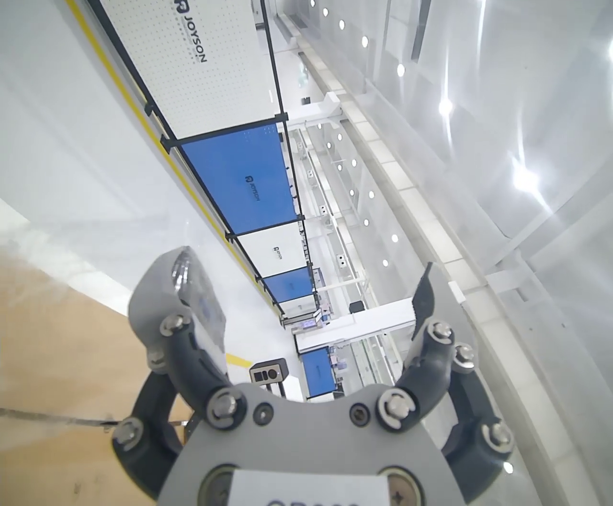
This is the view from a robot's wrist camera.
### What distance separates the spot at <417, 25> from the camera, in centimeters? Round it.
406 cm.

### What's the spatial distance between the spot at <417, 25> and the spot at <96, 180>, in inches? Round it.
231 in.

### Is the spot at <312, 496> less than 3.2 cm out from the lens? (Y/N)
N.

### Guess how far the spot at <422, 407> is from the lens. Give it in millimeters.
61 mm.

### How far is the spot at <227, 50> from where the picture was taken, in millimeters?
1623 mm.

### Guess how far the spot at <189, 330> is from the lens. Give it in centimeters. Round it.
7 cm.

